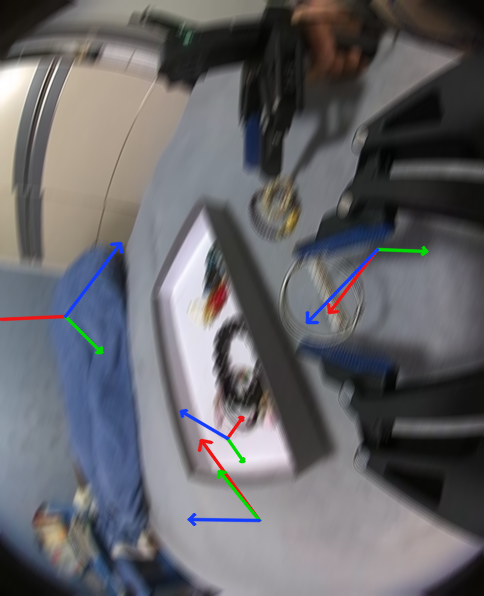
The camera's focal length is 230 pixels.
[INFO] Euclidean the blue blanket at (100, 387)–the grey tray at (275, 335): 86.0 centimeters
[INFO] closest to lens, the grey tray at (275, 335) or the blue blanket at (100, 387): the grey tray
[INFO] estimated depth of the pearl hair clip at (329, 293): 14.5 centimeters
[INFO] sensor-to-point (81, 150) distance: 85.4 centimeters
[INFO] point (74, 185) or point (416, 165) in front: point (416, 165)
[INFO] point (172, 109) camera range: 86.8 centimeters
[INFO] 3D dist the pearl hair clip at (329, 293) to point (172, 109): 131.4 centimeters
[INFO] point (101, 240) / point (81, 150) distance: 78.8 centimeters
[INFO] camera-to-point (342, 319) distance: 13.7 centimeters
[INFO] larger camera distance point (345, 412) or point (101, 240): point (101, 240)
